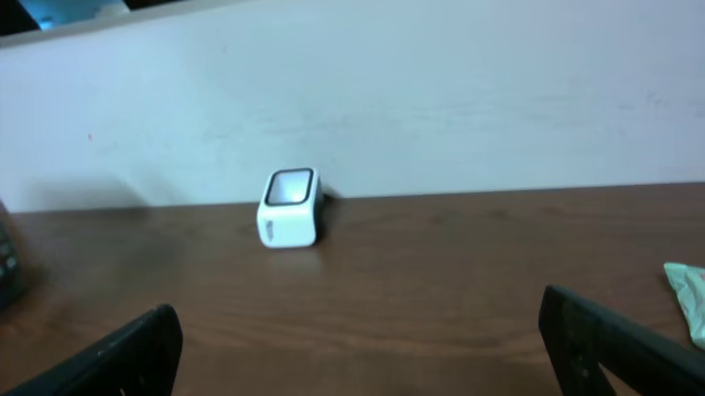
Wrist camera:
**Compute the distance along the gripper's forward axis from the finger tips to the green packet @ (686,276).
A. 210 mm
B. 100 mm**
A.

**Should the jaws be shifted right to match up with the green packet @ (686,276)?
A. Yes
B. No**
A.

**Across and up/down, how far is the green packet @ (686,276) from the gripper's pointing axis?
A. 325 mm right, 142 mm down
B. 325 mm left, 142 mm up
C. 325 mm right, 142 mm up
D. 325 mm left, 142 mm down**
A.

